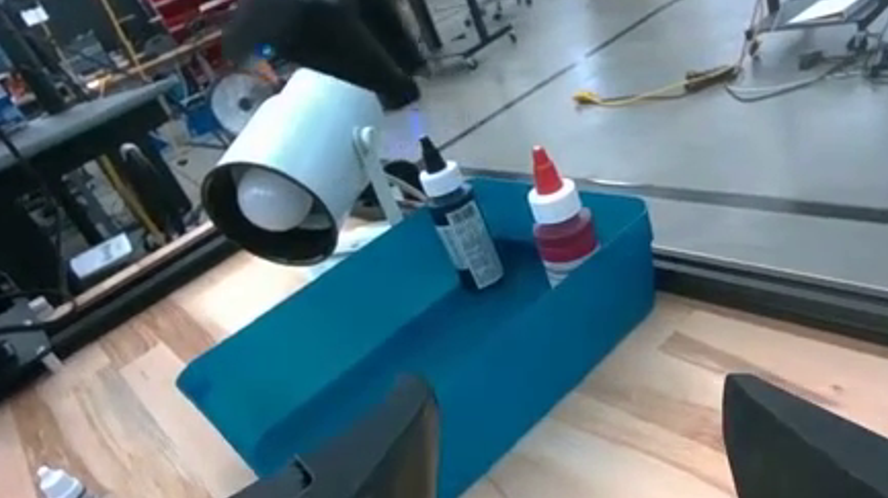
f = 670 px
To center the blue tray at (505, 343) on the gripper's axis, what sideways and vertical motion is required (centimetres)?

1.8 centimetres left, 8.6 centimetres down

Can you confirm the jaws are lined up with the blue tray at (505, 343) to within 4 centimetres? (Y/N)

N

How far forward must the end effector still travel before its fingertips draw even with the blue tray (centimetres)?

about 20.1 centimetres

